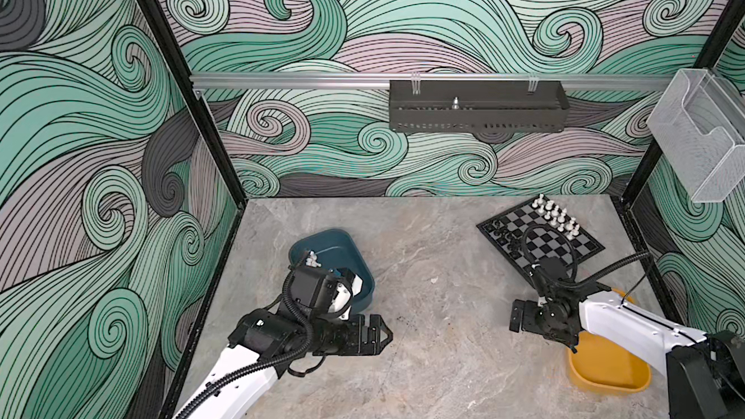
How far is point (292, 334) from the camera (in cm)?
52.5
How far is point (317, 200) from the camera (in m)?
1.252
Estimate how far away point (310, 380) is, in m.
0.886
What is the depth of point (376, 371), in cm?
90.2
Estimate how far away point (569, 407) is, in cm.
85.1
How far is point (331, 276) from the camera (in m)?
0.602
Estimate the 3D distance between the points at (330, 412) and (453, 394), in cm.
25.6
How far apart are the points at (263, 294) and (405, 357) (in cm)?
39.8
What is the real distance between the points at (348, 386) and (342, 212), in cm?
52.6
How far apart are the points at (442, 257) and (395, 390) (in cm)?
38.3
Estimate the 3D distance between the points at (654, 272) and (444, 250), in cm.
59.3
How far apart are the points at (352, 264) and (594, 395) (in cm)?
64.4
